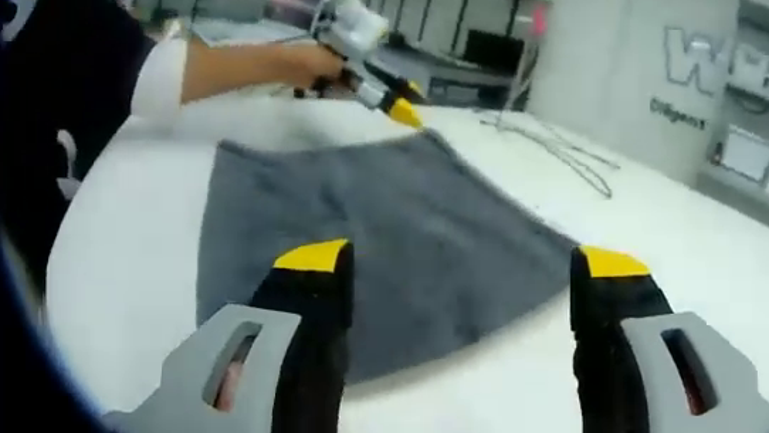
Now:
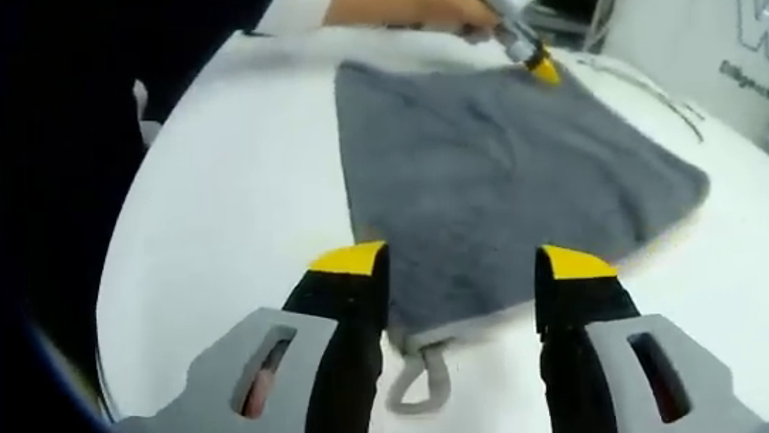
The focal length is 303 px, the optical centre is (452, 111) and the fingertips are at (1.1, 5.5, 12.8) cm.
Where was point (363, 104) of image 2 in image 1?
[226, 190]
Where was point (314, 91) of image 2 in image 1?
[193, 174]
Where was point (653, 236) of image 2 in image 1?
[492, 329]
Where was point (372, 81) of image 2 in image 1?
[241, 164]
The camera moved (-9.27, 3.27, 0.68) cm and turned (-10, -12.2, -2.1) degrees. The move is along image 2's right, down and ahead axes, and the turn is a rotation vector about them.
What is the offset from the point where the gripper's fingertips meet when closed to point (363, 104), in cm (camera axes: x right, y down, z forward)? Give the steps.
In image 1: (226, 190)
Lens distortion: too large to triangulate
Depth by eye ≈ 30.2 cm
Right of the camera ≈ -9.1 cm
Down from the camera ≈ -0.7 cm
From the fingertips = (right, down, depth) - fingertips = (-9.1, -0.7, 30.2) - (1.1, 5.5, 12.8) = (-10.2, -6.2, 17.4) cm
Between the fingers? no
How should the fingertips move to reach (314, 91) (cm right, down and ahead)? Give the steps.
In image 1: (193, 174)
Lens distortion: too large to triangulate
Depth by eye ≈ 31.6 cm
Right of the camera ≈ -15.6 cm
Down from the camera ≈ -2.2 cm
From the fingertips = (right, down, depth) - fingertips = (-15.6, -2.2, 31.6) - (1.1, 5.5, 12.8) = (-16.7, -7.7, 18.8) cm
Between the fingers? no
